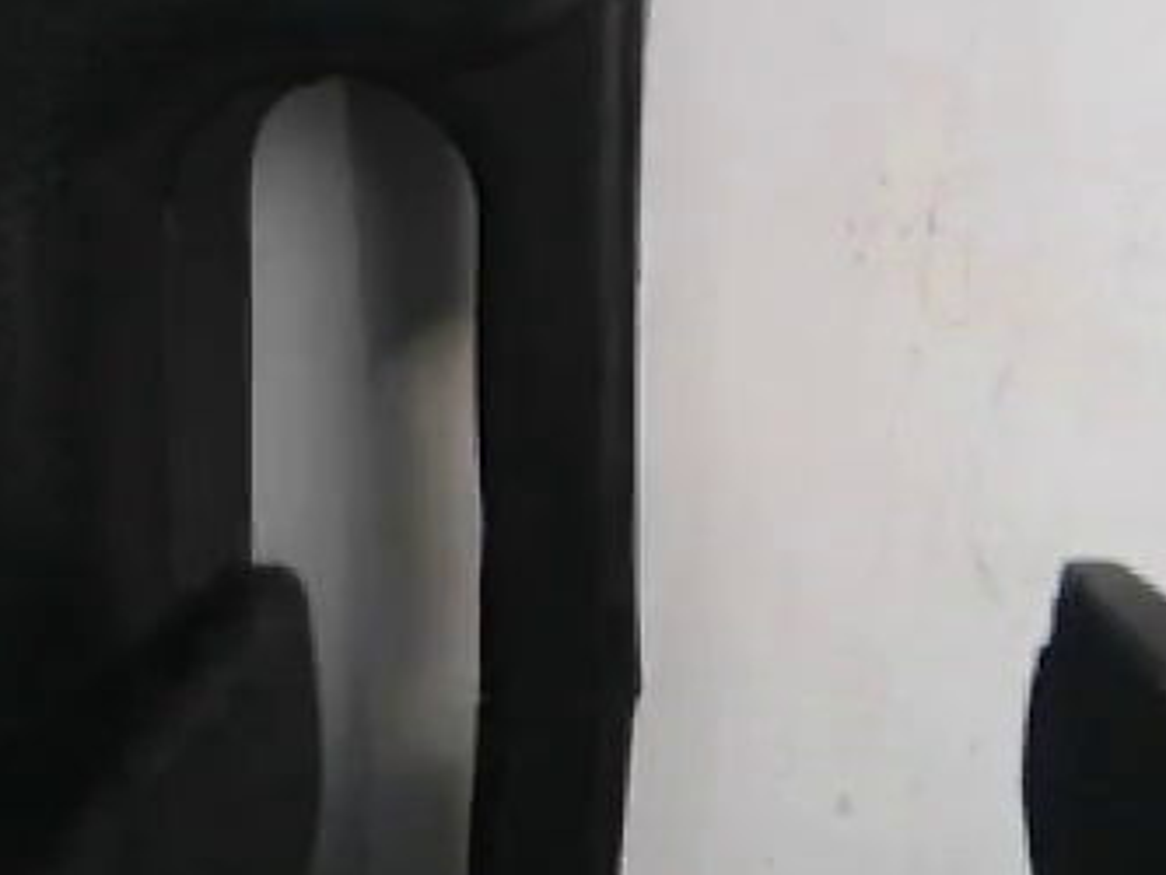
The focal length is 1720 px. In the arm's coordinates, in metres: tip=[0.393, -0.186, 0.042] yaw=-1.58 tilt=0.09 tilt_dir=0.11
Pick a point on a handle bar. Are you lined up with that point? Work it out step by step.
Handle bar: at (547, 453)
Where the gripper would land: (677, 414)
Error right in the picture ≈ -0.010 m
Error up in the picture ≈ 0.014 m (as if seen from straight overhead; perspective puts the point's pixel below the landing spot)
Picture right, in the arm's axes = (cos(yaw), sin(yaw)) = (cos(-1.58), sin(-1.58)) = (-0.009, -1.000)
Picture up, in the arm's axes = (-sin(yaw), cos(yaw)) = (1.000, -0.009)
Move = error right · picture right + error up · picture up = -0.010 · (-0.009, -1.000) + 0.014 · (1.000, -0.009) = (0.014, 0.010) m
Goal = tip + move = (0.393, -0.186) + (0.014, 0.010) = (0.407, -0.176) m
Distance to move = √(0.014² + 0.010²) = 0.017 m
Lined up (within 0.02 m)? 0.017 < 0.02, so yes
